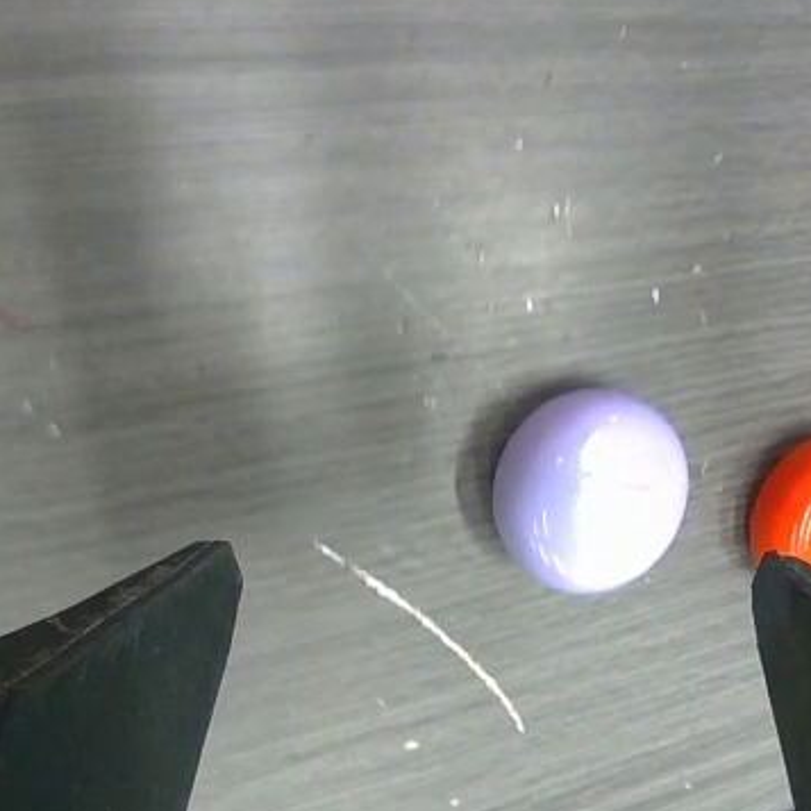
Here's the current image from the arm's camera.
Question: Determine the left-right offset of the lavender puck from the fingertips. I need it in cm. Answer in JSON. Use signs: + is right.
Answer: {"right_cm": 2.2}

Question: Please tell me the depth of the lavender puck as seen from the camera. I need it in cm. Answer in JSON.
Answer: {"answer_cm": 20.1}

